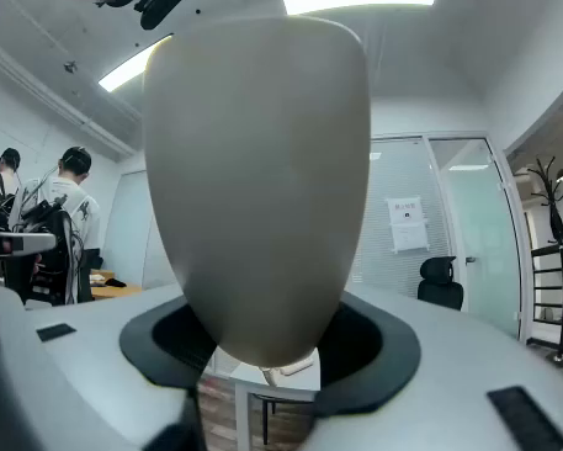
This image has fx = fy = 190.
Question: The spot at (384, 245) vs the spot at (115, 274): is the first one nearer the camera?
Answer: yes

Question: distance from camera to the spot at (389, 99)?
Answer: about 5.7 feet

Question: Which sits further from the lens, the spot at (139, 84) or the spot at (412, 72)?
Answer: the spot at (139, 84)

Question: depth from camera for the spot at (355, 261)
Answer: about 5.2 feet

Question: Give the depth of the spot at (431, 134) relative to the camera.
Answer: about 5.1 feet

